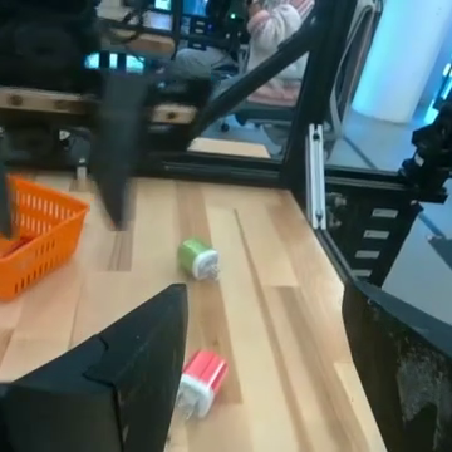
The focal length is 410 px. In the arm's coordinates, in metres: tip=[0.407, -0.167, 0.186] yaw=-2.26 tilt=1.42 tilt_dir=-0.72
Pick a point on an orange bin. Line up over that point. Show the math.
Orange bin: pixel (48, 212)
Spot straight below the gripper: below the image
Gap right in the image ≈ -0.175 m
Gap up in the image ≈ 0.280 m
Image right, in the arm's axes = (cos(yaw), sin(yaw)) = (cos(-2.26), sin(-2.26)) = (-0.636, -0.772)
Image up, in the arm's axes = (-sin(yaw), cos(yaw)) = (0.772, -0.636)
Move = gap right × image right + gap up × image up = -0.175 × (-0.636, -0.772) + 0.280 × (0.772, -0.636) = (0.327, -0.043) m
Goal = tip + move = (0.407, -0.167) + (0.327, -0.043) = (0.734, -0.210) m
Length of the move = √(0.327² + (-0.043)²) = 0.330 m
Lined up before the move (within 0.02 m)? 0.330 ≥ 0.02, so no
